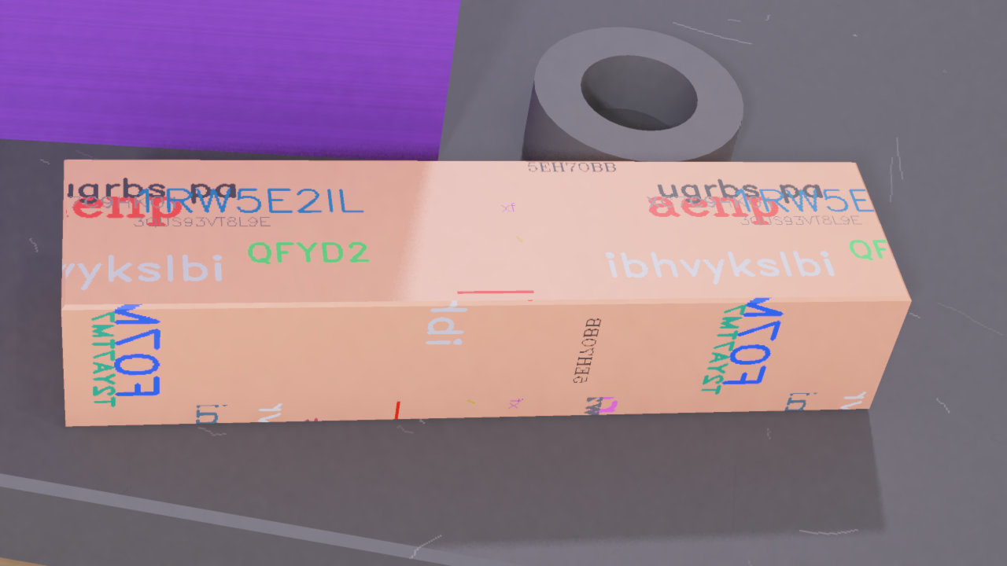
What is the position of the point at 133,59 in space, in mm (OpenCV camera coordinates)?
(-93, -56, 493)

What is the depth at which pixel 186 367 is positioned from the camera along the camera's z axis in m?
0.434

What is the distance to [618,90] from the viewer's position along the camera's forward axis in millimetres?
546

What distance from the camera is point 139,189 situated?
1.458 ft

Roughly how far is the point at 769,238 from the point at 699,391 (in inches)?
1.56

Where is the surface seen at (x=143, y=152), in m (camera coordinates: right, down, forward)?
(-0.094, -0.034, 0.512)

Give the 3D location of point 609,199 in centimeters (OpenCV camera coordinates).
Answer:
(2.5, -2.0, 46.3)

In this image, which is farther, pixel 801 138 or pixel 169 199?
pixel 801 138

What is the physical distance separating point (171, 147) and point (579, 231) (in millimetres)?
124

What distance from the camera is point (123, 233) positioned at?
43.3cm

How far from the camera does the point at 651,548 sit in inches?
17.32

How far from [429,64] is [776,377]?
12.0 cm

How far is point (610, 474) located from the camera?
45.4cm

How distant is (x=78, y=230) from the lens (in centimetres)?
43.2

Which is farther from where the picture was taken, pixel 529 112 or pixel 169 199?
pixel 529 112

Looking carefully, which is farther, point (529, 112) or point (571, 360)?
point (529, 112)

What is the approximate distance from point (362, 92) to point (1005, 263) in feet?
0.584

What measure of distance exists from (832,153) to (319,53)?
5.94 inches

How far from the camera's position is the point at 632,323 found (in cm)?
44.5

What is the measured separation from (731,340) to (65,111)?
0.598 ft

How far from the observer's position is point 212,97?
0.503 m
